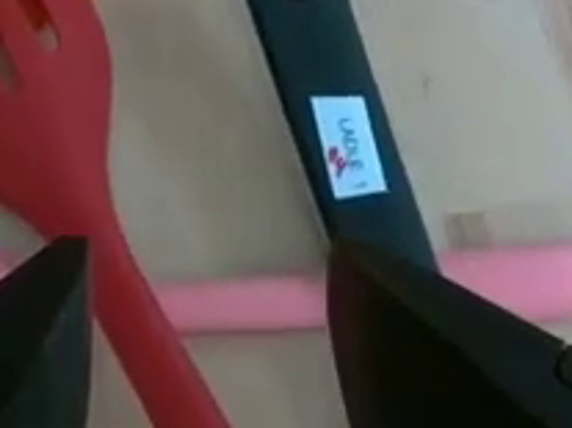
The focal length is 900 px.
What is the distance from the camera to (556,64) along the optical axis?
24.6 cm

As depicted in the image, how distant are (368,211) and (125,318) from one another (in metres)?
0.059

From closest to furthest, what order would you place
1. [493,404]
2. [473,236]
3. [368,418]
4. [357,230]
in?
1. [493,404]
2. [368,418]
3. [357,230]
4. [473,236]

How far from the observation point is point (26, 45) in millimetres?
194

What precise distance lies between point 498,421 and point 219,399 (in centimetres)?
13.5

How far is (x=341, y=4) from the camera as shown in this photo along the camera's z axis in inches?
8.32

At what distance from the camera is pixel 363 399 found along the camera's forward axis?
9.9cm

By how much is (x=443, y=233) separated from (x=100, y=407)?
0.091 meters

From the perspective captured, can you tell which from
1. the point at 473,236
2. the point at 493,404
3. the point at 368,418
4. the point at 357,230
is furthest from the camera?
the point at 473,236

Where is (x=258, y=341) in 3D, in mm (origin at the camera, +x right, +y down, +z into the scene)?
(-7, 28, 207)

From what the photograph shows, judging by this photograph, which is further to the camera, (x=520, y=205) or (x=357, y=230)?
(x=520, y=205)

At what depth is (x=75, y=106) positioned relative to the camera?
19.6cm

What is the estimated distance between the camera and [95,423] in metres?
0.192

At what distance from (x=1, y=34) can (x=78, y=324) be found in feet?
0.409

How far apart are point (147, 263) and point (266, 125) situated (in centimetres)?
4.5

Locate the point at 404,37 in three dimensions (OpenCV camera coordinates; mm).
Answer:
(30, -46, 238)

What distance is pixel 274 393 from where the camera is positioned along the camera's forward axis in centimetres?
20.5

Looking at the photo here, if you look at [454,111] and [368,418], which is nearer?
[368,418]

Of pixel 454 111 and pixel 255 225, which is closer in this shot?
pixel 255 225

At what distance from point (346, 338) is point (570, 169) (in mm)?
152

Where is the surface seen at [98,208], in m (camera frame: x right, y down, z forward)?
(-0.041, -0.001, 0.194)

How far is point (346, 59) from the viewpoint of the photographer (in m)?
0.209

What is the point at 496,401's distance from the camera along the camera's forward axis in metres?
0.072
